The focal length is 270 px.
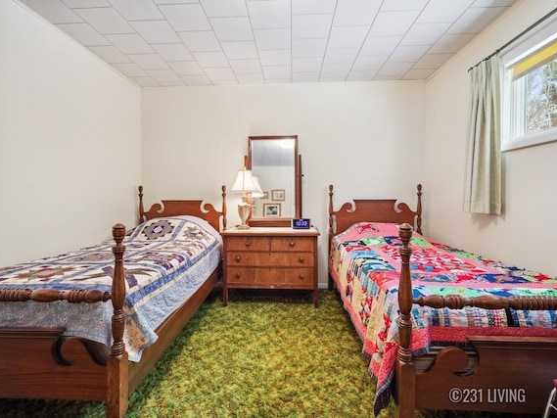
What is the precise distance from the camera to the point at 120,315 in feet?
3.75

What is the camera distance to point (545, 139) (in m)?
1.69

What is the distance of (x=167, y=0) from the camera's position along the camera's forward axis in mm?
1840

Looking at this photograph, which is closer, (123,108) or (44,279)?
(44,279)

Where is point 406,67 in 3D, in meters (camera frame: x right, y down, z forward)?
(1.34, -1.48, 2.77)

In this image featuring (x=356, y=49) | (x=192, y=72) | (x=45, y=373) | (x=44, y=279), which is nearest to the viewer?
(x=45, y=373)

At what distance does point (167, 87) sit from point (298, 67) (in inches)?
63.7

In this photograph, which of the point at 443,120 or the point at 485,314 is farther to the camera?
the point at 443,120

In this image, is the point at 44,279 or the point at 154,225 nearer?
the point at 44,279

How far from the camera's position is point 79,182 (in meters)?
2.35

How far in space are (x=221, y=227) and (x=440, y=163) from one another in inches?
99.3

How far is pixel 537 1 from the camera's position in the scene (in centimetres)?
171

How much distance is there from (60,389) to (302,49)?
284 cm

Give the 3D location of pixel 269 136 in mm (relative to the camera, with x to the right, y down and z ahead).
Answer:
(-104, -855, 3130)

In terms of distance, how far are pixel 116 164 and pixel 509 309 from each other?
3327 millimetres

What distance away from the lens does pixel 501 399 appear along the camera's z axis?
1057 millimetres

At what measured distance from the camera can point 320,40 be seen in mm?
2307

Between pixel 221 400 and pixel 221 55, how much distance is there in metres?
2.75

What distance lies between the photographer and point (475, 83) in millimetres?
2244

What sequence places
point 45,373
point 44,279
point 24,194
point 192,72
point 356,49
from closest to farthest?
point 45,373 → point 44,279 → point 24,194 → point 356,49 → point 192,72

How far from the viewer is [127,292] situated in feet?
4.19

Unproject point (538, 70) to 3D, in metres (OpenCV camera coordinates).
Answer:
(1.78, -0.94, 1.83)

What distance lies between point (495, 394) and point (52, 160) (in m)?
3.05
